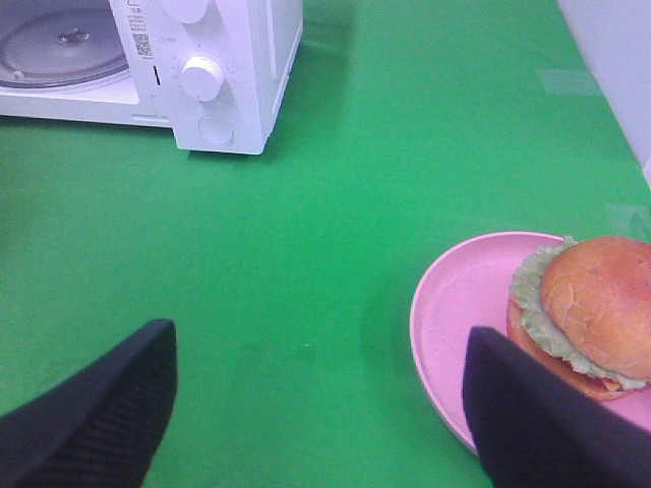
Query: Compared with the spot at x=533, y=398, is the spot at x=7, y=328 closer to the camera? Yes or no?
Result: no
Query: Now determine: the spot at x=41, y=440 or the spot at x=259, y=163, which is farther from the camera?
Result: spot at x=259, y=163
Query: Compared with the spot at x=260, y=456, is the spot at x=249, y=160 closer to the camera? Yes or no?
Result: no
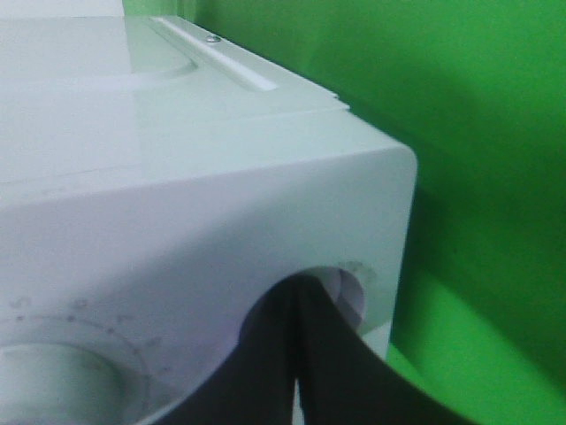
Query: Compared with the spot at x=503, y=64, is the spot at x=240, y=390 closer to the camera? Yes or no?
Result: yes
